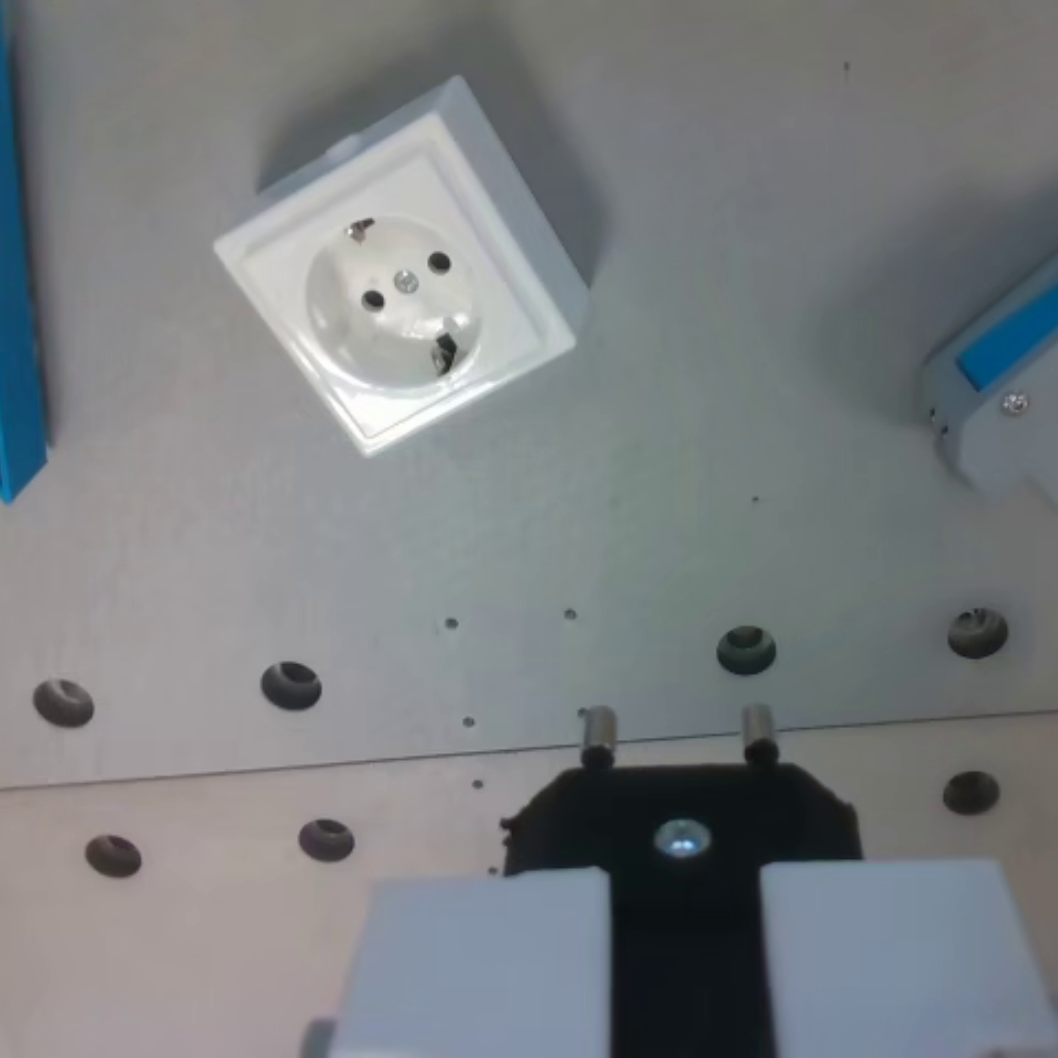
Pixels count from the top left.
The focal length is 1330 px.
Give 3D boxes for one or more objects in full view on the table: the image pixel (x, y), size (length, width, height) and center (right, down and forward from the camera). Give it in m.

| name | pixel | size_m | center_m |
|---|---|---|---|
| white power socket | [411, 272] | [0.062, 0.062, 0.052] | [-0.027, -0.067, 0.329] |

